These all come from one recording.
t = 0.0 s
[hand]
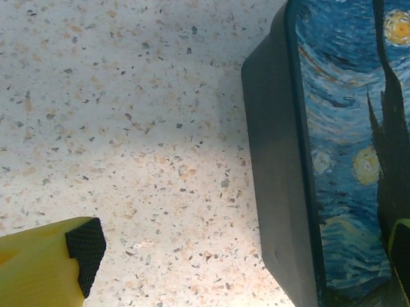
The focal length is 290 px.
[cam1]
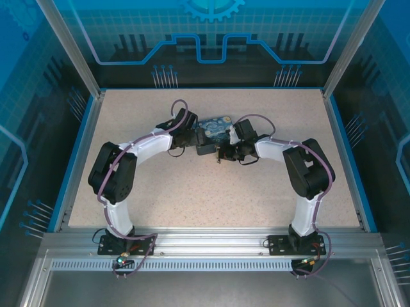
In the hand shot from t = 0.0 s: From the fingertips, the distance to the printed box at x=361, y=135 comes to 1.9in.
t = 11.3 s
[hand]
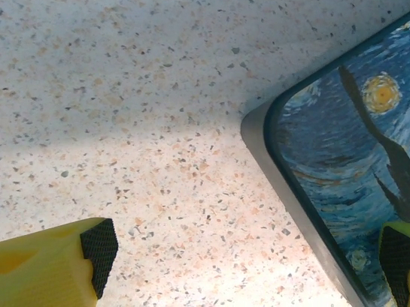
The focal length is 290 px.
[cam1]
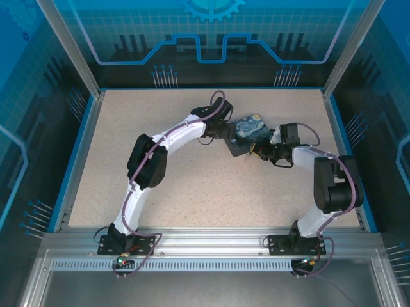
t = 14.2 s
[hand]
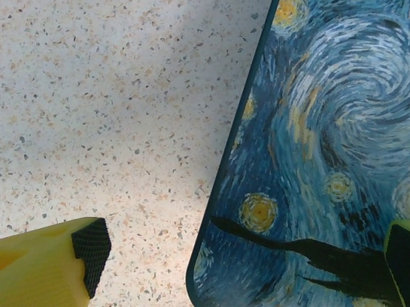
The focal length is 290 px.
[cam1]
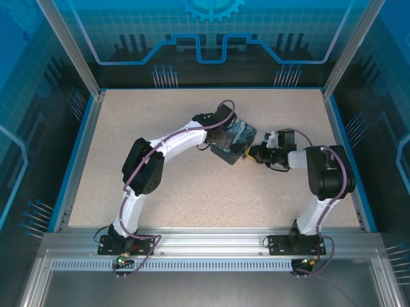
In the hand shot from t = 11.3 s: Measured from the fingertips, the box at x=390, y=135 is 2.2in away.
